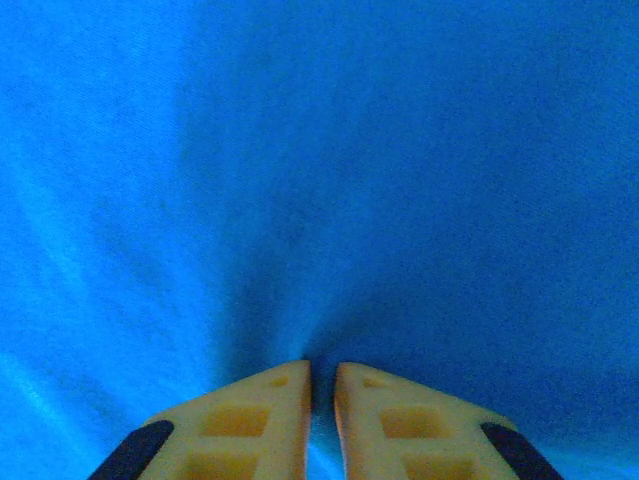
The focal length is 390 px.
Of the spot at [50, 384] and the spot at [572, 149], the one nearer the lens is the spot at [572, 149].
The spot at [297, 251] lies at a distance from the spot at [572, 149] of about six centimetres.
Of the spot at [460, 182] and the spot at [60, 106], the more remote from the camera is the spot at [60, 106].
